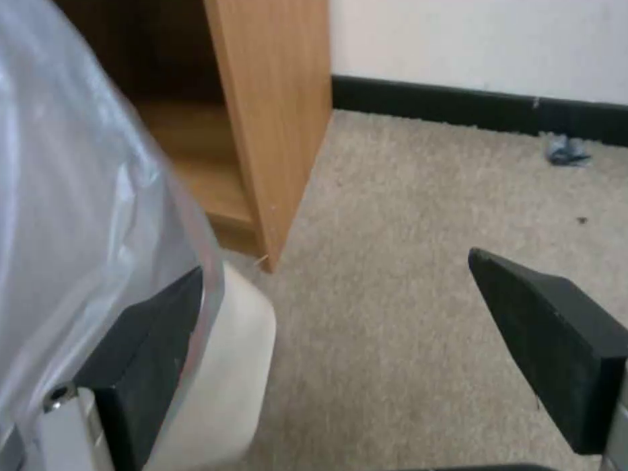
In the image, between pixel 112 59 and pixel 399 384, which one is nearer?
pixel 399 384

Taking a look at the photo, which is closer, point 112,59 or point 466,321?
point 466,321

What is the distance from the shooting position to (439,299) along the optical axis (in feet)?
1.347

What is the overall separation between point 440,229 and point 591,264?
186mm

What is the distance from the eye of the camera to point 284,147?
443 mm

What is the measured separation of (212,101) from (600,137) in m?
0.647

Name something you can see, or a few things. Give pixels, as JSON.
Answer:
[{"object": "can", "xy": [220, 381]}]

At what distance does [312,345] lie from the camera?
0.395m

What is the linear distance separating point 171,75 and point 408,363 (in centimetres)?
61.5

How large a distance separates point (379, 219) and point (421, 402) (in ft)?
0.679

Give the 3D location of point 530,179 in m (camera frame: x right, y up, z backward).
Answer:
(0.332, 0.065, -0.499)

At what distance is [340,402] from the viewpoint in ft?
1.177

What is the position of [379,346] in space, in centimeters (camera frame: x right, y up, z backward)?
(7.8, -9.8, -38.6)

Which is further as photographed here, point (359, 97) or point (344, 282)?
point (359, 97)

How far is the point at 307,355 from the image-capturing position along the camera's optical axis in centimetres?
39.0

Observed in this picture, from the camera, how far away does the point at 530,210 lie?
0.469 metres

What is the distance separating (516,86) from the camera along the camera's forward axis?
0.501 meters

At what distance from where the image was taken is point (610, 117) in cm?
47.8
